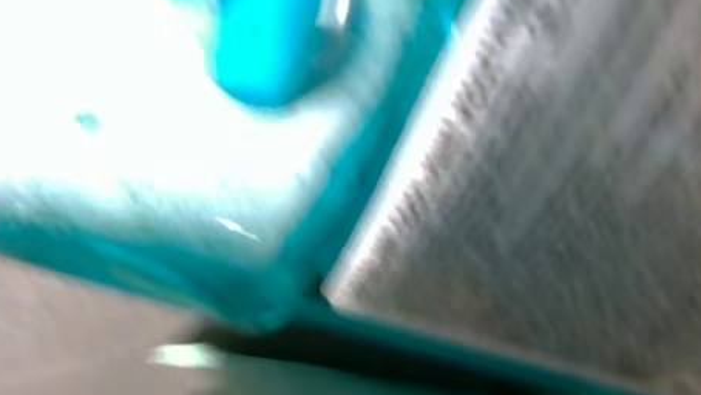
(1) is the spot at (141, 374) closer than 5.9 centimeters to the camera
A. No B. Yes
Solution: A
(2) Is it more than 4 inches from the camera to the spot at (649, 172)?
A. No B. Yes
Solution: A
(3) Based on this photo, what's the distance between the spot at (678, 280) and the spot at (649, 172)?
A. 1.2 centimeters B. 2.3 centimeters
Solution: A
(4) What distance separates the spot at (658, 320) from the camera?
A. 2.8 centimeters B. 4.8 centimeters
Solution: B
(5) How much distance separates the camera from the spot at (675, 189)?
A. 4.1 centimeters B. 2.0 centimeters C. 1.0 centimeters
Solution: A
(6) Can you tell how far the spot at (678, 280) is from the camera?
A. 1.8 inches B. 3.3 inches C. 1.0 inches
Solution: A
